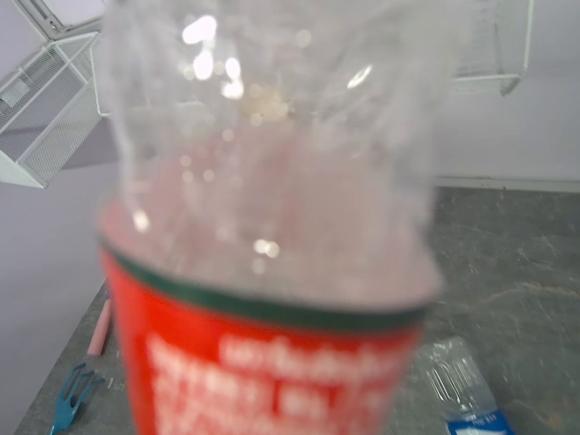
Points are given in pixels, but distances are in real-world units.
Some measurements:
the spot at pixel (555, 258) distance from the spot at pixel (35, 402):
925 millimetres
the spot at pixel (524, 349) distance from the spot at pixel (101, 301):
758 millimetres
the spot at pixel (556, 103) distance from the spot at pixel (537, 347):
303 millimetres
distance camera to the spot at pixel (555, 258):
489 millimetres
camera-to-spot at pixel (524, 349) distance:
444 millimetres
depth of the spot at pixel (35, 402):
591 millimetres
